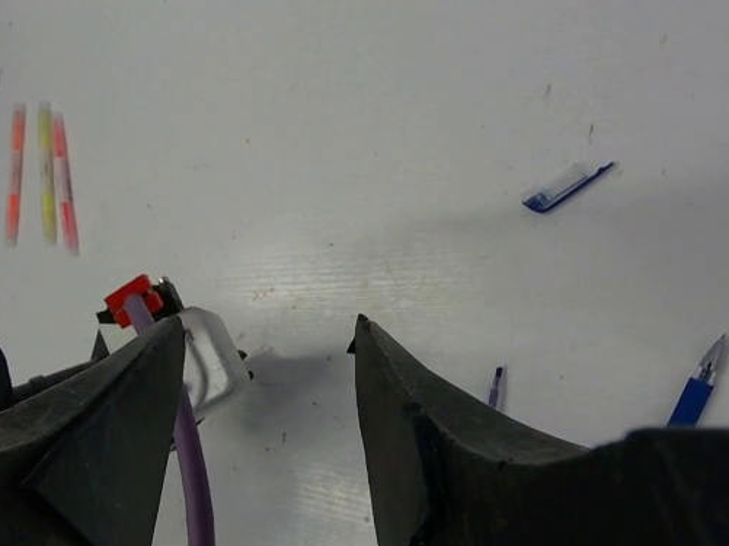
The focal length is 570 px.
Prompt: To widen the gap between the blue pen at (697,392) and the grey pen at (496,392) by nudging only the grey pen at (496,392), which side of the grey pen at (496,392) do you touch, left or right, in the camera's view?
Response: Right

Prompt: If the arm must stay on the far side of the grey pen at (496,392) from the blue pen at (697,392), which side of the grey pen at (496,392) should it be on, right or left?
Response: Left

